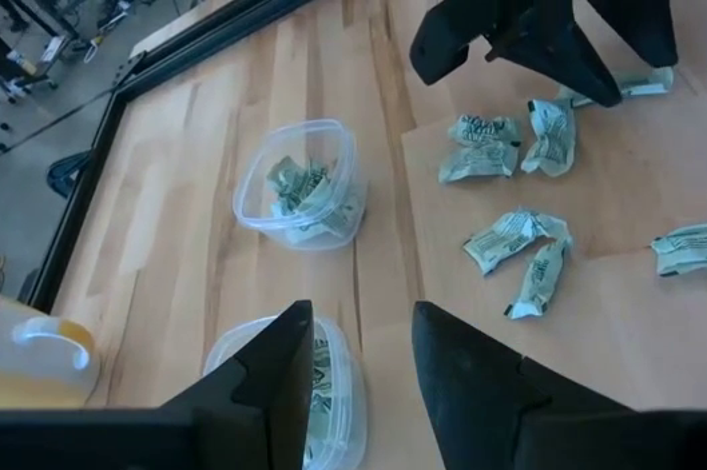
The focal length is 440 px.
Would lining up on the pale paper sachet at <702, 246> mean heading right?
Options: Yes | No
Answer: Yes
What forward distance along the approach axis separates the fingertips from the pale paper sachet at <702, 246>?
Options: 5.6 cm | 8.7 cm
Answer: 8.7 cm
